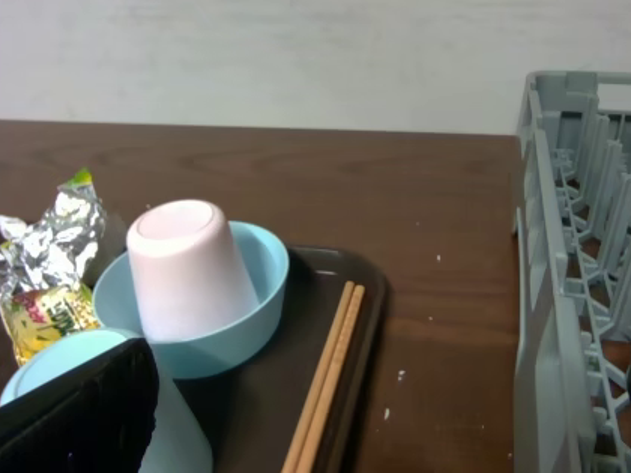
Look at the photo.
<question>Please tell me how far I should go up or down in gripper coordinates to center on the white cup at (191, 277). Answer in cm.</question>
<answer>8.2 cm down</answer>
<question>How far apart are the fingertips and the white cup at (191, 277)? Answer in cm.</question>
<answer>21.0 cm</answer>
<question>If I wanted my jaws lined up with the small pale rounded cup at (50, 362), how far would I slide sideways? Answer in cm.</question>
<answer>14.0 cm to the left</answer>
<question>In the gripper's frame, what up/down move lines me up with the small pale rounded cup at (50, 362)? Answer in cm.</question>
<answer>7.6 cm down</answer>
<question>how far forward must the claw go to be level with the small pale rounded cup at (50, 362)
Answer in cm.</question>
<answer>8.4 cm</answer>
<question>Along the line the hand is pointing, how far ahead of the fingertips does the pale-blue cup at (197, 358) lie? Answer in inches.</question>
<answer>5.7 in</answer>
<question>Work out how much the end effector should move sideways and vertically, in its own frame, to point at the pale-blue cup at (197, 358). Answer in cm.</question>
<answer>10.7 cm to the left, 12.8 cm down</answer>
